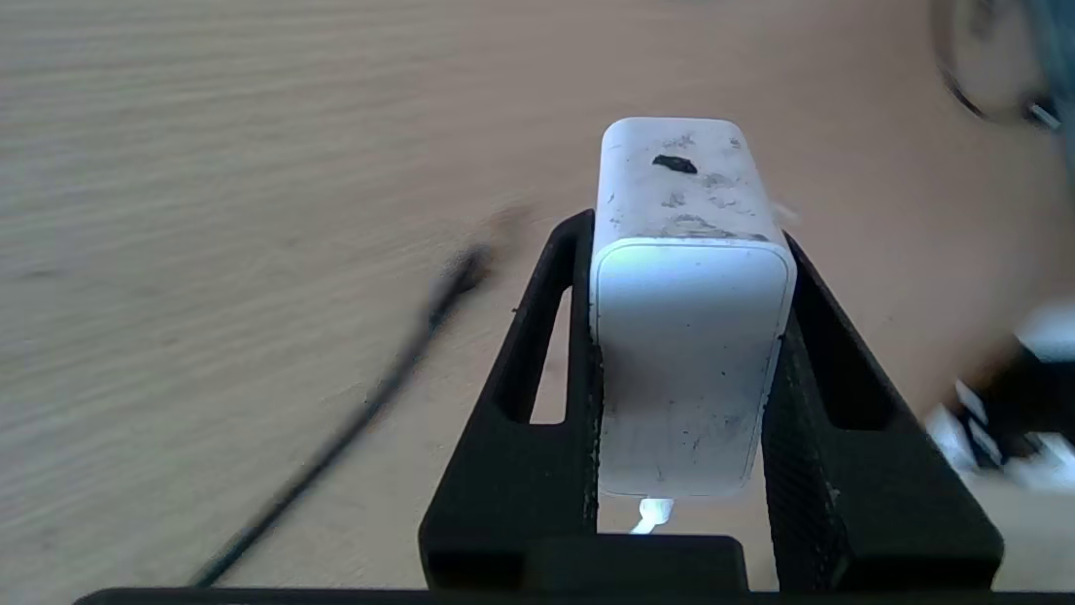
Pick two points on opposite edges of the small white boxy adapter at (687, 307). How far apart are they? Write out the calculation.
True size ~ 3.1 cm
Edge pixels: (591, 307), (789, 307)
Size in pixels = 789 - 591 = 198 px
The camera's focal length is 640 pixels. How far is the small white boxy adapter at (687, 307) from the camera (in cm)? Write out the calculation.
Distance = focal length * true size / size in pixels = 640 * 3.1 / 198 = 10.0 cm
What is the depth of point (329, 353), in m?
0.216
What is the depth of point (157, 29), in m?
0.191
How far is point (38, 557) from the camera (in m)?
0.172
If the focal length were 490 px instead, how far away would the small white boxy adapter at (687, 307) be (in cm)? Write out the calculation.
Distance = focal length * true size / size in pixels = 490 * 3.1 / 198 = 7.7 cm
